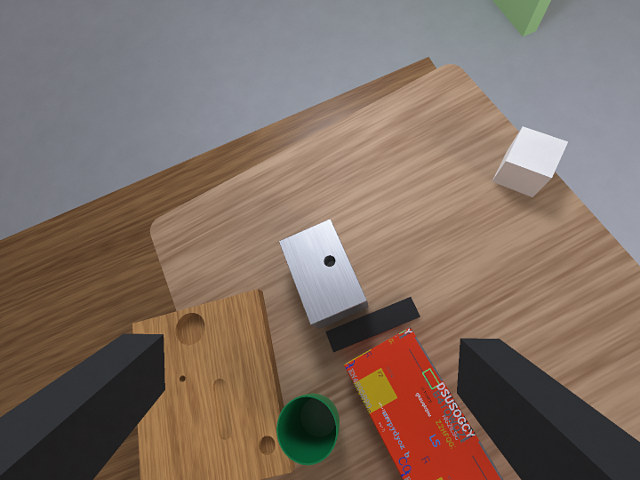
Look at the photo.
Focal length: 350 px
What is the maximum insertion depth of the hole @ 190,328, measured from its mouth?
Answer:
0.013m
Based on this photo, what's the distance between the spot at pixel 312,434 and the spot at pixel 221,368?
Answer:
0.107m
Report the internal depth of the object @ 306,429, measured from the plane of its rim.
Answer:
0.059m
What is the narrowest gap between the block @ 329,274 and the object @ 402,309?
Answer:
0.006m
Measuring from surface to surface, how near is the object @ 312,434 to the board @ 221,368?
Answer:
0.013m
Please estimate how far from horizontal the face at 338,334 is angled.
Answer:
0°
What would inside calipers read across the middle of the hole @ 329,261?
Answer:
0.011m
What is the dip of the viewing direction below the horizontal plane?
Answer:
70°
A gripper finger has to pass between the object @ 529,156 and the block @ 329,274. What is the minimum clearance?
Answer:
0.179m
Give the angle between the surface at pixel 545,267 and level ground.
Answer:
0°
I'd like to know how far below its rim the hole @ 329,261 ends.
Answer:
0.022m
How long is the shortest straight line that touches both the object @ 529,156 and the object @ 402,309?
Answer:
0.157m
